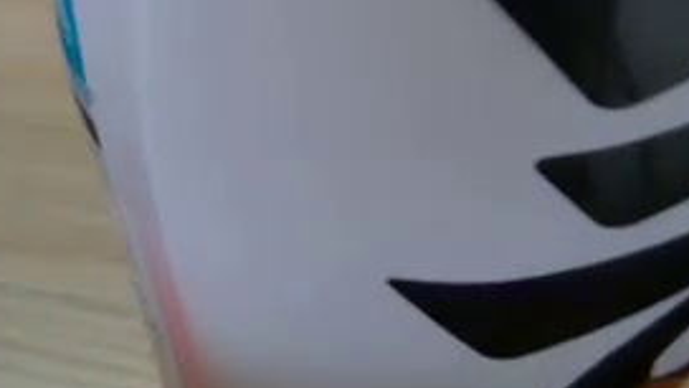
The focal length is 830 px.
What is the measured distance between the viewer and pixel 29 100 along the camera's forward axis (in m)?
0.273

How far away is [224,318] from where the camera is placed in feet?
0.212

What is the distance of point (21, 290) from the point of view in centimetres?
21.5

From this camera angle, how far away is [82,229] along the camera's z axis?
232 mm

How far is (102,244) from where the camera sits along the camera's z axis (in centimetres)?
22.8

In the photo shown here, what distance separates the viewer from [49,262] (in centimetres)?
22.3

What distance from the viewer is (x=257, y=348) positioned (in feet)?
0.217

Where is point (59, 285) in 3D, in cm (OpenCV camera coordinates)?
(-7.6, 2.4, 21.7)

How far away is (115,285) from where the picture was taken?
0.218 m

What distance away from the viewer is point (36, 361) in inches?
7.88
